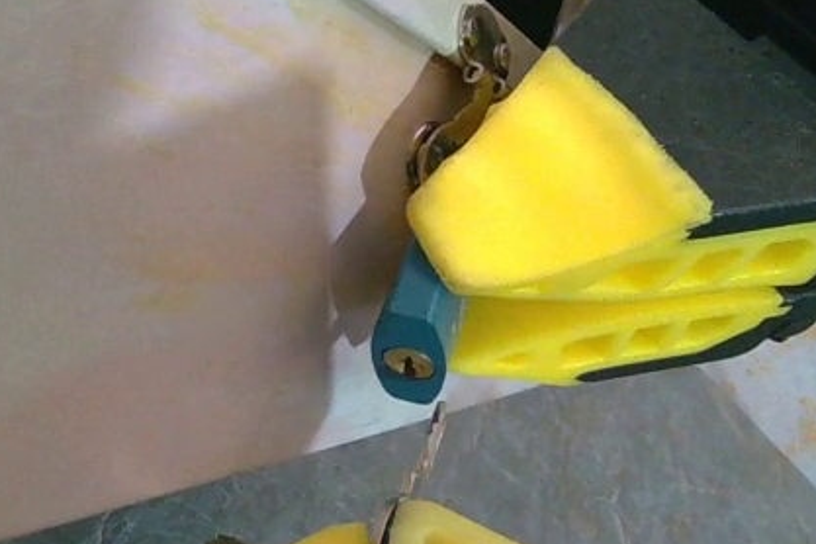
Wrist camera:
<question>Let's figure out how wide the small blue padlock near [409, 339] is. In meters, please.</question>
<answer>0.011</answer>
